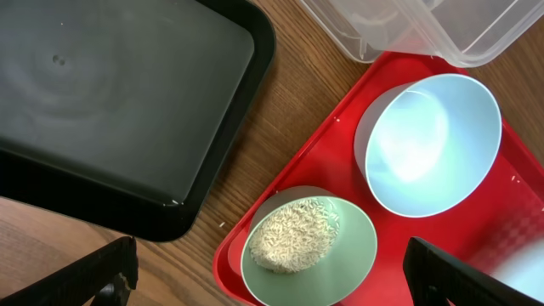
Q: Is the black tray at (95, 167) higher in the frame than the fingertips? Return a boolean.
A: True.
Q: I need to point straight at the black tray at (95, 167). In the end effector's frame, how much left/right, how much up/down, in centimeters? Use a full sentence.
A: To center the black tray at (95, 167) on the tool axis, the gripper moves 14.5cm left and 3.6cm down.
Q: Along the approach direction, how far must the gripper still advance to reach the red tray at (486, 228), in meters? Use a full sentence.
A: Along the gripper's pointing direction, the red tray at (486, 228) lies ahead of the fingertips by 0.178m.
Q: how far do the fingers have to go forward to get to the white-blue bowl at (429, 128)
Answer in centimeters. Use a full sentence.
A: The forward offset of the white-blue bowl at (429, 128) from the gripper's fingertips along the gripper's axis is 17.5cm.
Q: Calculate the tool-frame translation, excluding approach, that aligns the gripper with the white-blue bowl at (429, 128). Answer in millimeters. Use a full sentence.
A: To line the gripper up with the white-blue bowl at (429, 128) in its own frame, it should move 150mm right and 21mm down.
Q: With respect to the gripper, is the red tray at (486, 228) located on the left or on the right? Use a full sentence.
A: Relative to the gripper, the red tray at (486, 228) is on the right.
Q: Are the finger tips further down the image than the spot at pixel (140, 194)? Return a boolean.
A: True.
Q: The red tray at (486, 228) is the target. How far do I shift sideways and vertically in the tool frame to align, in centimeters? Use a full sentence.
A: Aligning the claw with the red tray at (486, 228) in the gripper's frame takes 25.0cm right and 14.6cm down.
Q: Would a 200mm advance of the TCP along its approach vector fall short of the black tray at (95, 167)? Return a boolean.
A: false
